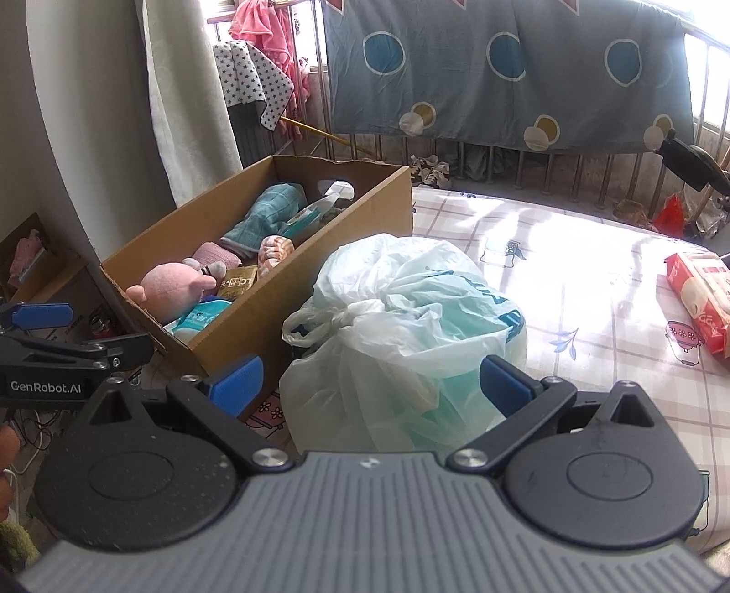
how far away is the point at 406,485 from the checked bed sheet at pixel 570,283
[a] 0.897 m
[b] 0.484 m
b

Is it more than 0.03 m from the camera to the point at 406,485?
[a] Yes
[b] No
a

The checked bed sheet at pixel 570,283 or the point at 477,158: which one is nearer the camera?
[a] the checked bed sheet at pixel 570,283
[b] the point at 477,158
a

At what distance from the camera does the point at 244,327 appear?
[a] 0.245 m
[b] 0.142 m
a

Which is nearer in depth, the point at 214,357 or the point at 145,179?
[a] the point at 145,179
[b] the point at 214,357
b

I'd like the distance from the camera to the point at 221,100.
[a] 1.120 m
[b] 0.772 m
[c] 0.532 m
b

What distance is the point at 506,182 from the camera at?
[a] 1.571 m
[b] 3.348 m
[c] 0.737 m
a

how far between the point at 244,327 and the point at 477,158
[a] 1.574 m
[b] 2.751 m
a

